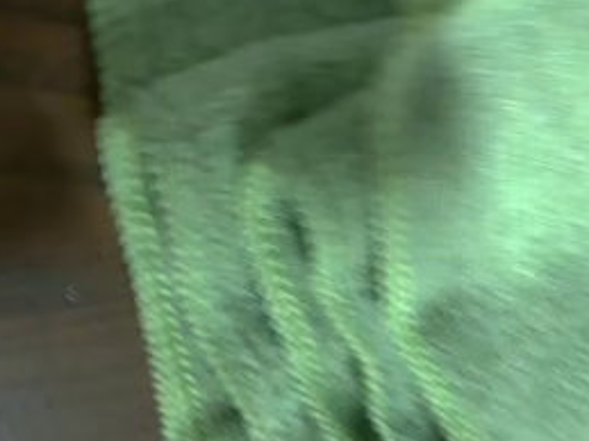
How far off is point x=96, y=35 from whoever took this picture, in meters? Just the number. 0.127
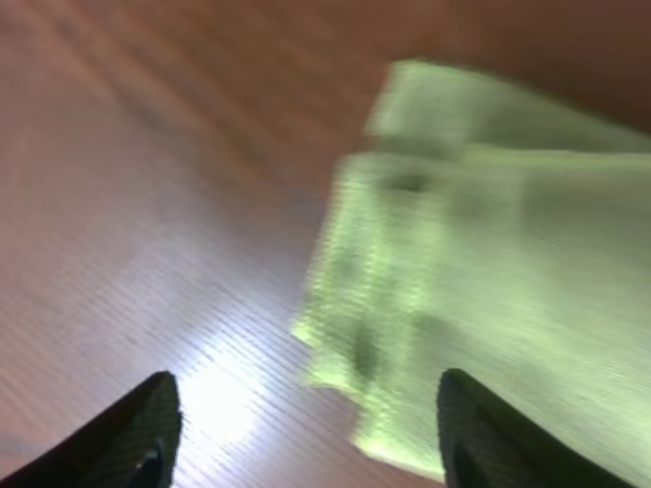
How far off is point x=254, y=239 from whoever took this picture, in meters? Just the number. 0.197
